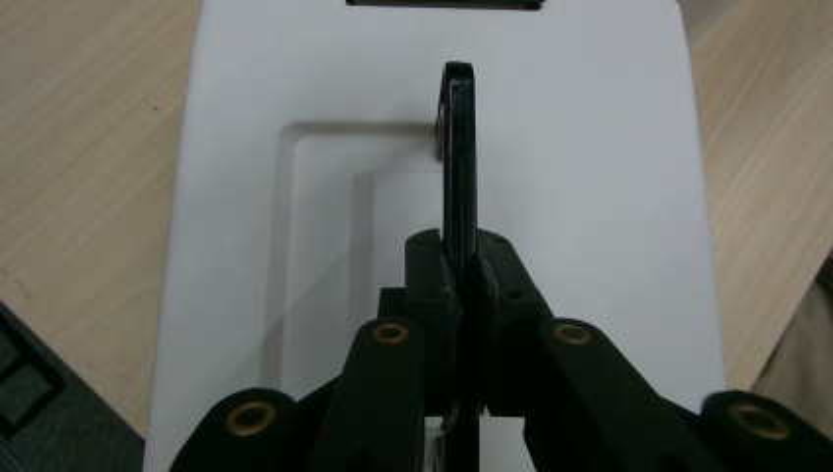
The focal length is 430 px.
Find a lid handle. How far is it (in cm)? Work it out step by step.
Pixel: (456, 148)
Endpoints: (453, 61), (459, 280)
Apparent size = √((459 - 453)² + (280 - 61)²) = 219 px
True size ≈ 5.0 cm
Distance = focal length · true size / apparent size = 430 · 5.0 / 219 = 9.8 cm
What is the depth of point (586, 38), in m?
0.147
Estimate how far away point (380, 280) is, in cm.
12.3
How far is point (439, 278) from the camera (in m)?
0.085
